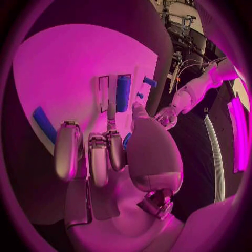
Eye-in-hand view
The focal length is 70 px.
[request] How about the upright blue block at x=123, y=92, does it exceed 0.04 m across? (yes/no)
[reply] No.
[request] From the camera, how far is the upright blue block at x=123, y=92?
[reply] In camera coordinates, the upright blue block at x=123, y=92 has a depth of 13.0 cm.
